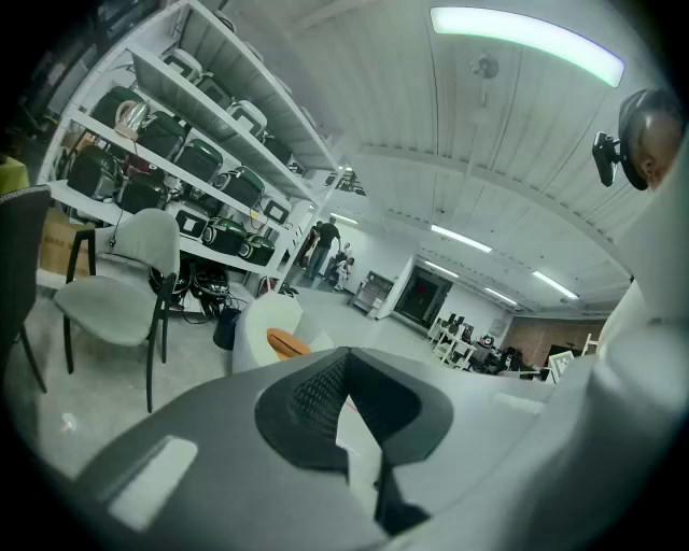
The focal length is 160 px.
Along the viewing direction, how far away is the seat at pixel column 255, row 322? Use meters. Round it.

Roughly 0.91 m from the viewpoint.

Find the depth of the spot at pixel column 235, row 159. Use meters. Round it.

Roughly 1.19 m from the viewpoint.

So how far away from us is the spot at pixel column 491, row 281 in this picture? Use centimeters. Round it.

Close to 429 cm.

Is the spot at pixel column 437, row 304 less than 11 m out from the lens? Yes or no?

Yes

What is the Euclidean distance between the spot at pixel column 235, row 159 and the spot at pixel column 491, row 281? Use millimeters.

Approximately 6749 mm.

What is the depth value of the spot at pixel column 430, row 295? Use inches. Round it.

Its depth is about 223 in.

